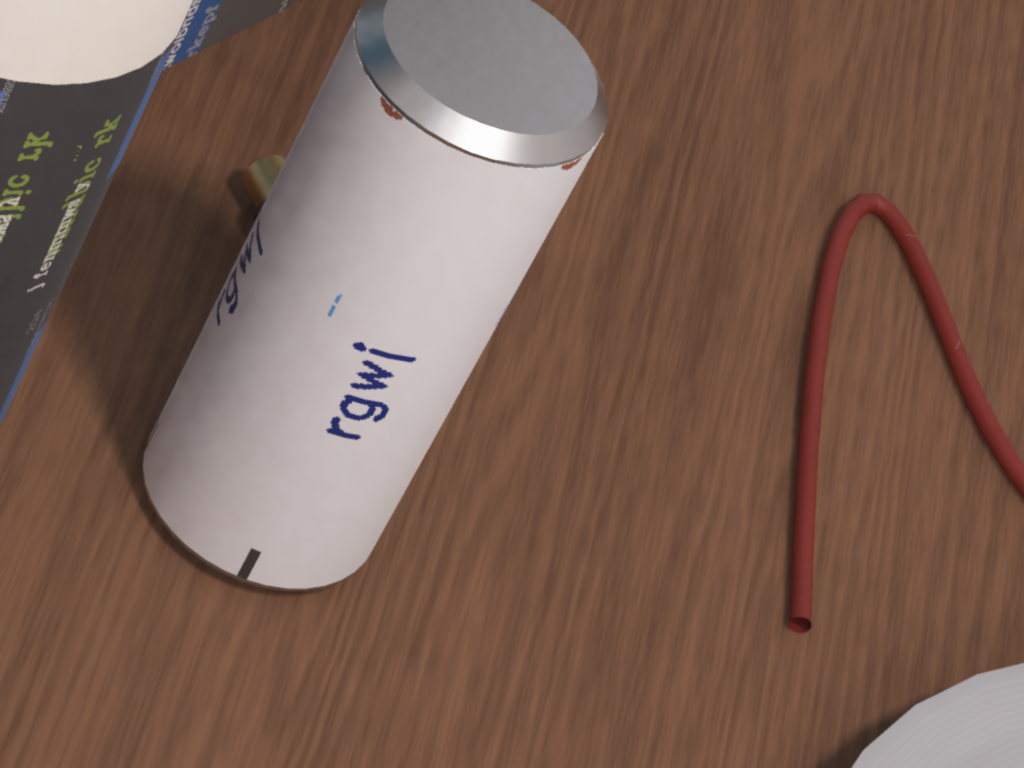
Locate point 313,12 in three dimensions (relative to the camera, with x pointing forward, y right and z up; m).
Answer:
(1.022, -0.049, 0.091)

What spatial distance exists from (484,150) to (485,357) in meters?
0.171

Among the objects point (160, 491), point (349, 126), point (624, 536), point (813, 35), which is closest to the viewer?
point (349, 126)

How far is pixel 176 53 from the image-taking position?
98.2 centimetres

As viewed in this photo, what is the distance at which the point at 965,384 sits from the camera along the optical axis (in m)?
1.015

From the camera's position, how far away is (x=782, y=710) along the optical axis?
0.913m

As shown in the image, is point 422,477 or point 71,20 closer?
point 71,20

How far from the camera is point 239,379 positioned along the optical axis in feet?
2.764

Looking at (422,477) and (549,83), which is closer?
(549,83)

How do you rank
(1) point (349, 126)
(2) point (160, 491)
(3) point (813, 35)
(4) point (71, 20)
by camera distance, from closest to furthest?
1. (4) point (71, 20)
2. (1) point (349, 126)
3. (2) point (160, 491)
4. (3) point (813, 35)

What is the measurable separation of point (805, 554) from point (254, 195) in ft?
0.492

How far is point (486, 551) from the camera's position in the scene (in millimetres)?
911

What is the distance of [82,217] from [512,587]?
17.9 centimetres

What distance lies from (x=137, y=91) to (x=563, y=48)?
0.108 metres

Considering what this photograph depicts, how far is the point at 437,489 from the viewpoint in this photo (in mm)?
919

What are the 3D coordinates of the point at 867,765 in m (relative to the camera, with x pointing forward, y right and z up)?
(0.878, 0.075, -0.080)

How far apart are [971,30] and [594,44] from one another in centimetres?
12.8

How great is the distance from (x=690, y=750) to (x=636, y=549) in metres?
0.057

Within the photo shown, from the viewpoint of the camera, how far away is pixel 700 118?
1.055m

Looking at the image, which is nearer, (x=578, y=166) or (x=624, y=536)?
(x=578, y=166)

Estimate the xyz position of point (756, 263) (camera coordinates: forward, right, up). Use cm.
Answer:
(102.2, 6.0, 3.0)

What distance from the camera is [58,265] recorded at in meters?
0.771

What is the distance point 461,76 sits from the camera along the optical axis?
2.619 ft
